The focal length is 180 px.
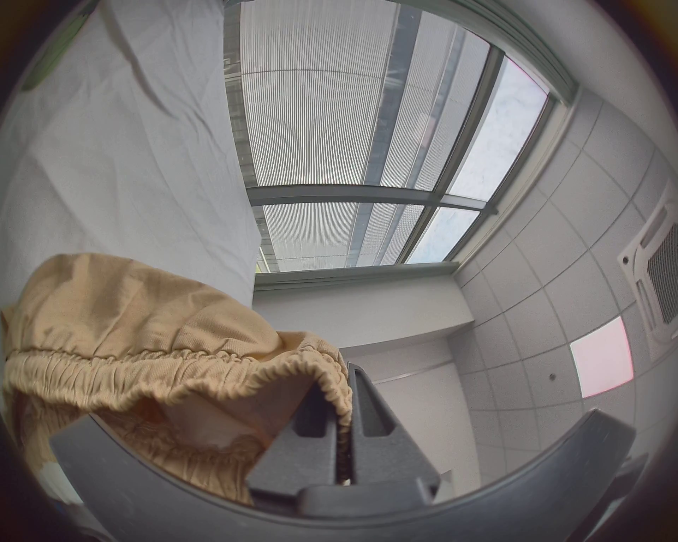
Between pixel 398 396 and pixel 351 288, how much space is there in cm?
162.0

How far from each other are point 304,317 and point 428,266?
171.6cm

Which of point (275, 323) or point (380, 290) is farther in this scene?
point (380, 290)

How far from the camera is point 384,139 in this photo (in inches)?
43.11

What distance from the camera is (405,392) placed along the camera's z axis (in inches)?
83.45

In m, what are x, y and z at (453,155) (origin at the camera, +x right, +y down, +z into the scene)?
(0.949, -0.960, 1.196)

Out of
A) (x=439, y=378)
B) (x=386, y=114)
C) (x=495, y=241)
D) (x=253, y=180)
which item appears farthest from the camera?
(x=439, y=378)

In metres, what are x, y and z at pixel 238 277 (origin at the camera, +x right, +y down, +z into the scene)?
(-0.567, 0.035, 0.963)

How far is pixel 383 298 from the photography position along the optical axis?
2159mm

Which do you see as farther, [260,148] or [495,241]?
[495,241]

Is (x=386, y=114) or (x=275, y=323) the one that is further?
(x=275, y=323)

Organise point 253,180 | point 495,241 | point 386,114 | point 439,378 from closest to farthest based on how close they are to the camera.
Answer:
point 386,114
point 253,180
point 495,241
point 439,378

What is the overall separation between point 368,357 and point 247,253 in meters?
1.982

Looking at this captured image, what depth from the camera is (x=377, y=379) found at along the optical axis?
2154 mm

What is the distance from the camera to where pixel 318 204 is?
1406 mm

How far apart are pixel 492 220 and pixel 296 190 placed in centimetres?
219.8

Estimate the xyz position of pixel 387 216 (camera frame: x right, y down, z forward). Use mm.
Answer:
(458, -516, 1632)

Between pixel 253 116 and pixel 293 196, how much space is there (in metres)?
0.609

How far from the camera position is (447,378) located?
2.259 metres

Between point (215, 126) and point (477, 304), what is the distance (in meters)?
3.056

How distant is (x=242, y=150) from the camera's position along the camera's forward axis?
39.02 inches

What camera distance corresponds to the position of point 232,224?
35.20 inches

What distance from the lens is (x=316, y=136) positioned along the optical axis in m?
1.019
